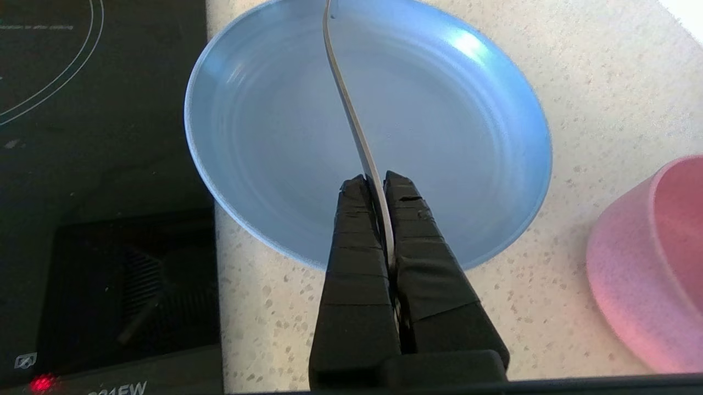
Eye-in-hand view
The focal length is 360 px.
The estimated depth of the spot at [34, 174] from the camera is 174 millimetres.
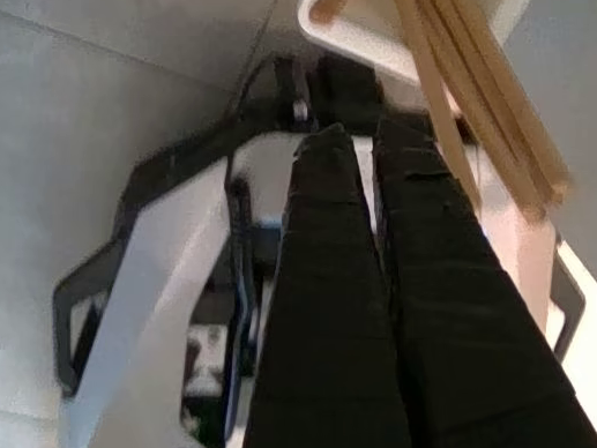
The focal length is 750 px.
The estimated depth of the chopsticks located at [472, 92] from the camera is 258 millimetres.
